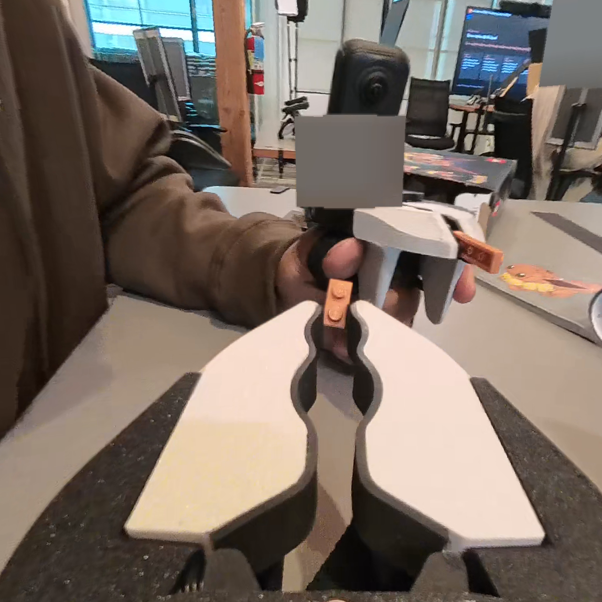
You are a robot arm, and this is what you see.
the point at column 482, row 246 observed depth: 15 cm
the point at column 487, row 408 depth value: 8 cm
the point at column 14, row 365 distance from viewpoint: 26 cm
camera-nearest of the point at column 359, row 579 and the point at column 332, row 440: the point at column 359, row 579
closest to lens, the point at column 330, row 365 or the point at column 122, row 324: the point at column 330, row 365
